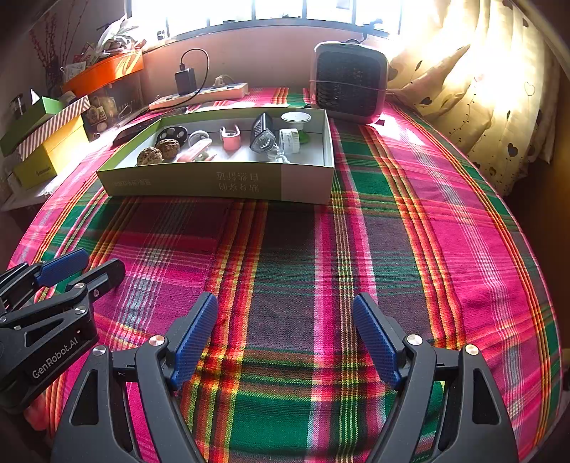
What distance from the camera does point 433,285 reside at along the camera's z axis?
4.92 inches

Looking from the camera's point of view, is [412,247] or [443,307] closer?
[443,307]

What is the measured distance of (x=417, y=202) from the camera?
7.06 inches

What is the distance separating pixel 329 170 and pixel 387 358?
12.3cm

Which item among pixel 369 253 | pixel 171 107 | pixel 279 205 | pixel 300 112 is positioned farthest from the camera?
pixel 171 107

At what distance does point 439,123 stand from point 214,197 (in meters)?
0.69

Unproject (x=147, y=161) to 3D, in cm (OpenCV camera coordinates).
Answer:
(-14.8, -8.5, 19.5)

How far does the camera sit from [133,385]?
0.08 m

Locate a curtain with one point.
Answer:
(481, 89)

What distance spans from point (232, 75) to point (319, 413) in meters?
0.72

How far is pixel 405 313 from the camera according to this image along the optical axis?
0.375 feet

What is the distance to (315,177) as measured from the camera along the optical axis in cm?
15.3

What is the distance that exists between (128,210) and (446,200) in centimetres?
32.8

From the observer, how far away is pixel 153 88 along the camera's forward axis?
0.50 m

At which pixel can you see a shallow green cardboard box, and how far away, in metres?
[214, 182], 0.165 metres

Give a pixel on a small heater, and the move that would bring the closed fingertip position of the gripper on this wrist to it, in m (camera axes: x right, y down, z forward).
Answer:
[349, 84], offset (0.094, -0.260, 0.119)

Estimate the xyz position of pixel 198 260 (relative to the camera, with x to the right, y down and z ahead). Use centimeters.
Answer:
(-5.7, 1.4, 14.1)

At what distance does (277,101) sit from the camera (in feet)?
1.25

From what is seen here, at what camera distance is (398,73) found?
0.39m

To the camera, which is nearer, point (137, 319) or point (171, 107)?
point (137, 319)
